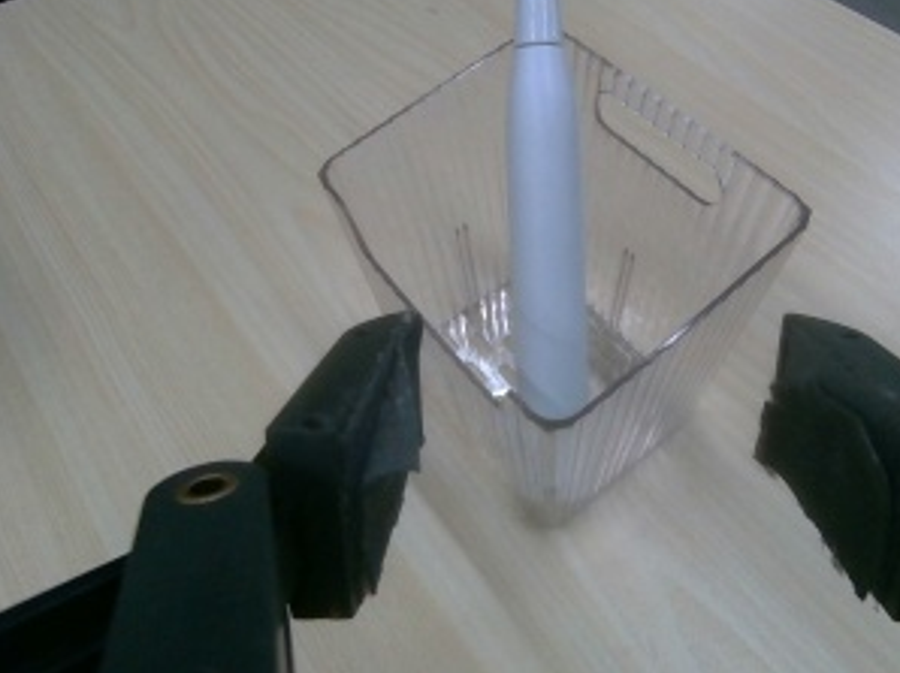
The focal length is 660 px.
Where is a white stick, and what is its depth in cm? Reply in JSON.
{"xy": [545, 155], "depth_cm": 19.5}
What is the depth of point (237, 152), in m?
0.35
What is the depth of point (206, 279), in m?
0.30
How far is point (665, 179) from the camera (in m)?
0.20
